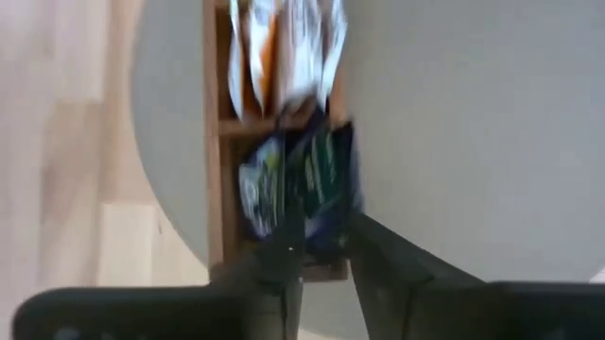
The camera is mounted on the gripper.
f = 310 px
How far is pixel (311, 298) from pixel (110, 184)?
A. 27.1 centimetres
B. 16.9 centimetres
B.
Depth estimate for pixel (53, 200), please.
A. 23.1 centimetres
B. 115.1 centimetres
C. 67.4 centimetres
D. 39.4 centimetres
A.
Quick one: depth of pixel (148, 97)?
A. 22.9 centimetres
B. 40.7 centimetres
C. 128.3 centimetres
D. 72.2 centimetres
A.
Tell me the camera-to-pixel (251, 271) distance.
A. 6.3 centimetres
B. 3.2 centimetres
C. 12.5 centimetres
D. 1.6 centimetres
A.
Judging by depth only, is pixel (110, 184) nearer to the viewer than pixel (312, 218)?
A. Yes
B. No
B.
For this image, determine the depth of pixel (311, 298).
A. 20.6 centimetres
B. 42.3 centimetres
A.
